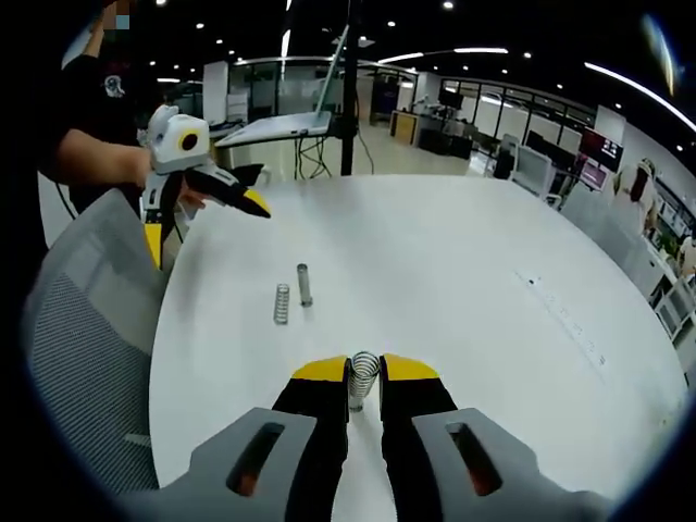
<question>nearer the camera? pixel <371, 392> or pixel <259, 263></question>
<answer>pixel <371, 392></answer>
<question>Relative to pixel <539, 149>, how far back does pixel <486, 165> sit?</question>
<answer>122.3 centimetres</answer>
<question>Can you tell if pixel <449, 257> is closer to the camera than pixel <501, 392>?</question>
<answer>no</answer>
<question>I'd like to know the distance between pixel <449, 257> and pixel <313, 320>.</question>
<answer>24.4 centimetres</answer>
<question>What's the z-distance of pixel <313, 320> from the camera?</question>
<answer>25.2 centimetres</answer>
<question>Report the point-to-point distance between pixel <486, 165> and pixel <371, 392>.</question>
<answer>553.9 centimetres</answer>
